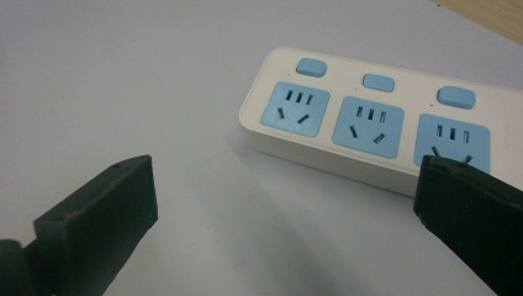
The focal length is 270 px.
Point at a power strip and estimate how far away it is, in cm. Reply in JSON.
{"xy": [349, 116], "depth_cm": 15.2}
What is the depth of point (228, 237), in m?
0.154
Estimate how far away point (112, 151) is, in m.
0.191
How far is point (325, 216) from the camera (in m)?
0.154
